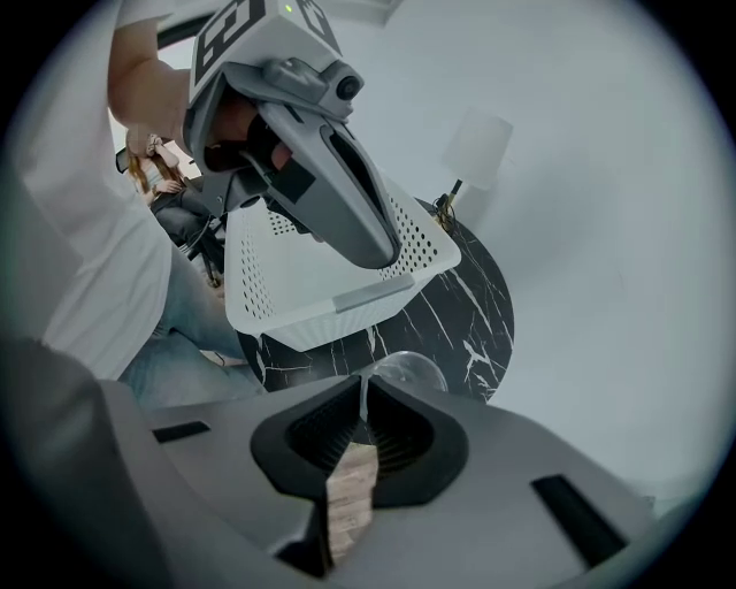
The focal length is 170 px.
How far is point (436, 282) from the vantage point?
447 millimetres

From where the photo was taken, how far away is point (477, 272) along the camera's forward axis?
496 millimetres

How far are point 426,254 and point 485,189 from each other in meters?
0.30

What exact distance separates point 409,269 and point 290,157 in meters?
0.26

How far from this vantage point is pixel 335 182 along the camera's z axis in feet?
0.22

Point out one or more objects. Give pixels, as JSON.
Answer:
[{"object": "cup", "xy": [408, 372]}]

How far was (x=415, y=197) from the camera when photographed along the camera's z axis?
69.0 cm

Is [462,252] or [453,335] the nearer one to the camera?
[453,335]

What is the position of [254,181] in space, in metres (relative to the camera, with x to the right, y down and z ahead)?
(-0.079, -0.077, 0.095)

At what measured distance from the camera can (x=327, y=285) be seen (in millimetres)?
381

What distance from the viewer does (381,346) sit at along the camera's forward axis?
0.34 metres

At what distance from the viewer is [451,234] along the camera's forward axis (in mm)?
541

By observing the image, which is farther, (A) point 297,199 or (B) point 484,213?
(B) point 484,213

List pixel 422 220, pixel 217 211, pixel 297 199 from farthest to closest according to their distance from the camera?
pixel 422 220 → pixel 217 211 → pixel 297 199

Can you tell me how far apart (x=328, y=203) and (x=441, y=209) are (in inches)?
21.22

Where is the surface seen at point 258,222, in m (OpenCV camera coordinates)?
(-0.233, -0.147, 0.315)

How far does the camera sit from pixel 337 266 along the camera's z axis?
1.339ft

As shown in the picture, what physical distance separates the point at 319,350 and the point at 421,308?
245mm
